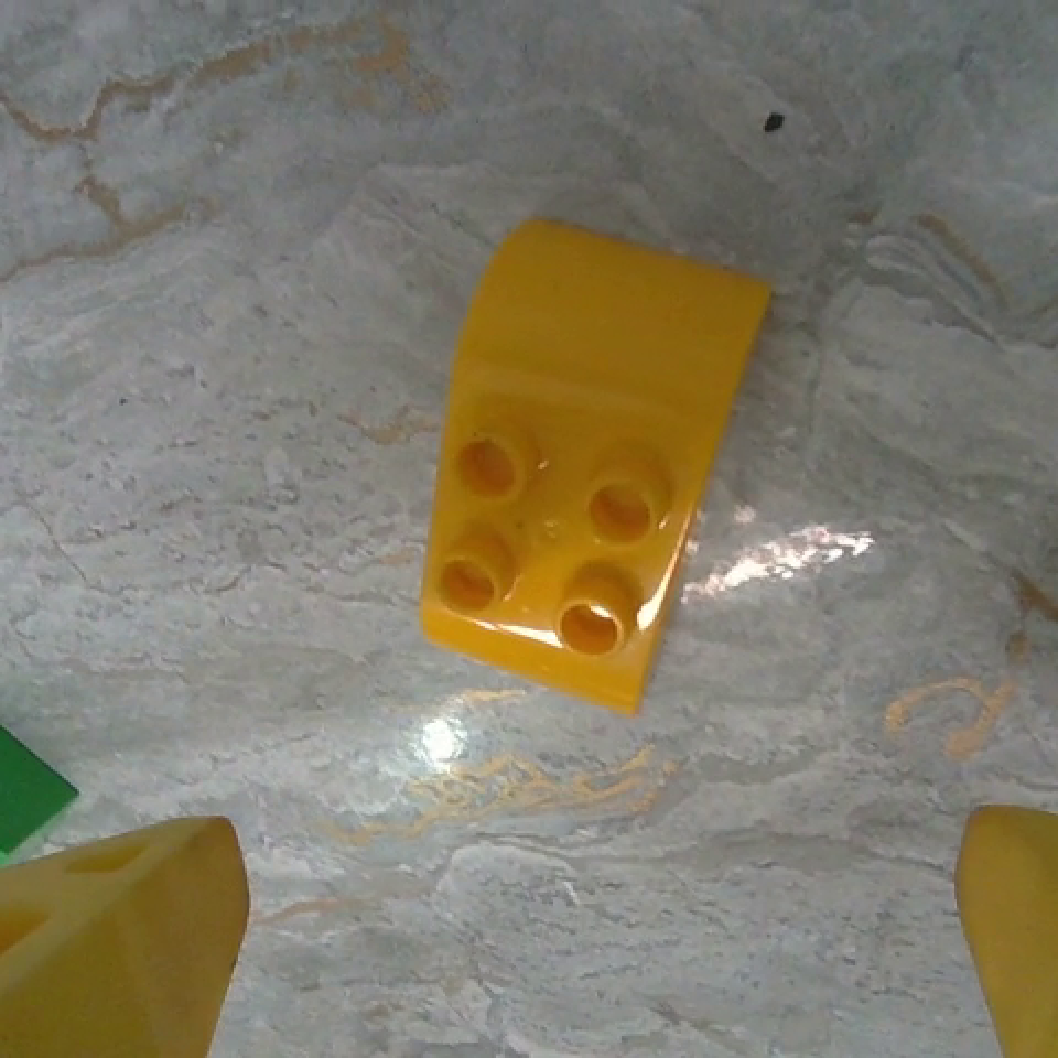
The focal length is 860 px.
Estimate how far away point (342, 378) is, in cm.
12.5
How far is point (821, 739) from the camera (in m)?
0.13
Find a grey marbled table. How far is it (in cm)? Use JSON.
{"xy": [1032, 554], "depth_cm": 10.7}
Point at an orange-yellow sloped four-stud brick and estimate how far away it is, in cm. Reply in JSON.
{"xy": [591, 492], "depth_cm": 9.9}
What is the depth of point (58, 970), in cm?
6.4
